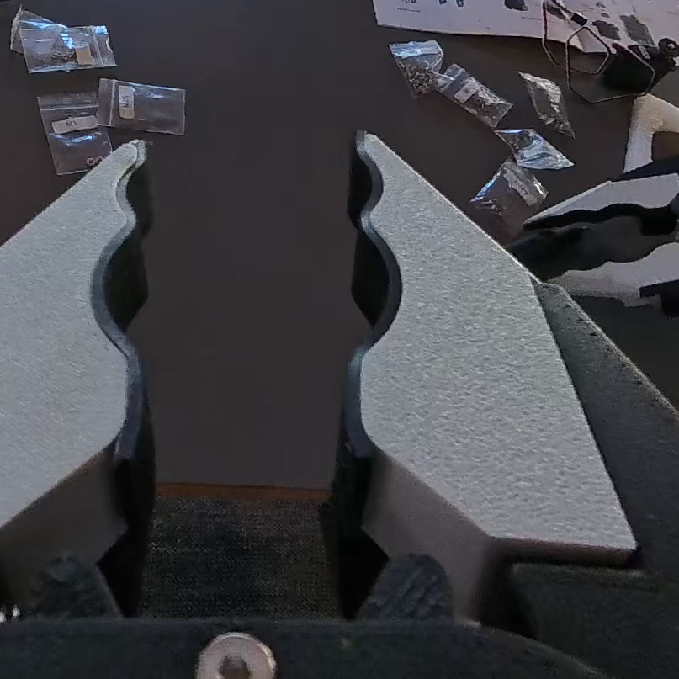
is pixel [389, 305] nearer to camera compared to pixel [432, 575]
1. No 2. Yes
1.
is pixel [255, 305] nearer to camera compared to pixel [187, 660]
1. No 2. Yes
1.
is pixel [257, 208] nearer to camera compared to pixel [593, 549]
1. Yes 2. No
2.
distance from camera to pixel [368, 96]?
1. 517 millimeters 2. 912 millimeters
1.
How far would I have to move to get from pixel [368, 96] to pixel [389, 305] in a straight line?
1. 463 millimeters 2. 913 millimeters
1.
